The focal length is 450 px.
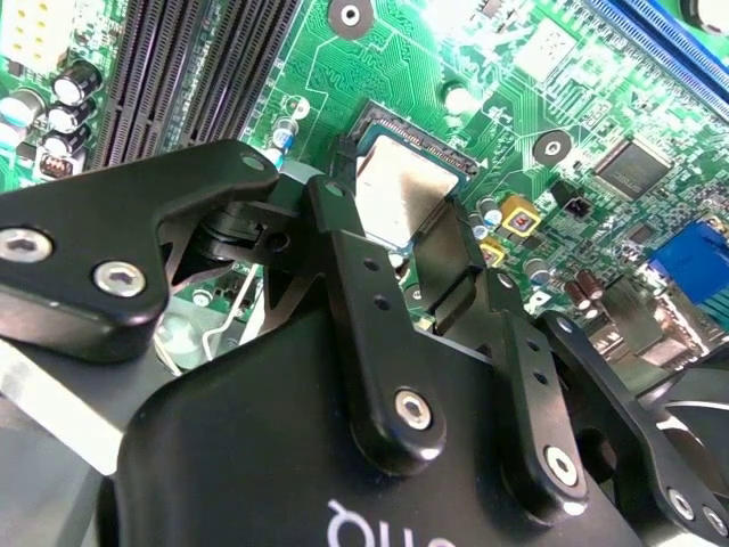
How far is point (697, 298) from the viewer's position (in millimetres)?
154

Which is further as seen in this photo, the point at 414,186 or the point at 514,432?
the point at 414,186

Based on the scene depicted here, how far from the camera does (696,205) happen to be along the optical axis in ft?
0.52

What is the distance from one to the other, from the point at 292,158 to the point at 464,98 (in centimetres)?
5.6

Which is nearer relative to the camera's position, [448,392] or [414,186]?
[448,392]

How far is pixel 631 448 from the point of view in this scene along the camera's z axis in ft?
0.32

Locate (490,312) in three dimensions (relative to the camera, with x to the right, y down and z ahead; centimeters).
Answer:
(3.2, 1.0, 11.2)

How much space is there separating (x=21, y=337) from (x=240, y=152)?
0.06 m

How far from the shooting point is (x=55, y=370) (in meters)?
0.06

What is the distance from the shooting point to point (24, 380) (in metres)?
0.06

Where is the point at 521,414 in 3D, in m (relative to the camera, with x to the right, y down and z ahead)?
(0.028, 0.025, 0.080)

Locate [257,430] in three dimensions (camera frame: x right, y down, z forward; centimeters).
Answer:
(-1.4, 2.1, 6.0)

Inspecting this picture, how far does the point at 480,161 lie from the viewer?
0.15m

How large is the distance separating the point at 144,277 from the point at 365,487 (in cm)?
4.4

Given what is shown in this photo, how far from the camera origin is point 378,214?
152 mm

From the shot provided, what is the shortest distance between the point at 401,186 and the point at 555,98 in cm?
5.2

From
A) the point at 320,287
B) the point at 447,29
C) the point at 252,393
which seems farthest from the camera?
the point at 447,29

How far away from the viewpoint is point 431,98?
5.23 inches

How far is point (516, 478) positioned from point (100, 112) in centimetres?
14.2

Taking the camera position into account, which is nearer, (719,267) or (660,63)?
(660,63)

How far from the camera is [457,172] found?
145 millimetres

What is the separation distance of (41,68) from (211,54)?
43 mm

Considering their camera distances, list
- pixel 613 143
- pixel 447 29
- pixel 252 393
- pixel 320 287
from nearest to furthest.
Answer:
pixel 252 393 → pixel 320 287 → pixel 447 29 → pixel 613 143
